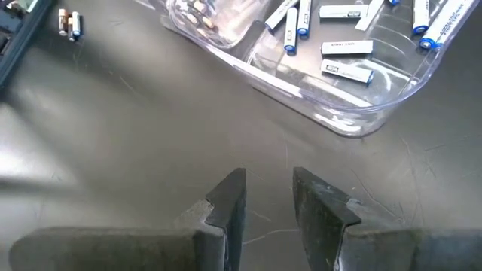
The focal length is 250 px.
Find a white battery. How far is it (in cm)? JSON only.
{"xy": [335, 68], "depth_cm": 21.6}
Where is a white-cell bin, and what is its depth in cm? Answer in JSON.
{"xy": [350, 105], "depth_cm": 21.2}
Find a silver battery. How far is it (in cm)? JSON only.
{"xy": [291, 15], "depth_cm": 24.3}
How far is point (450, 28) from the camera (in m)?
0.188
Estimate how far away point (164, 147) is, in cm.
28.8
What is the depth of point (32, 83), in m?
0.442
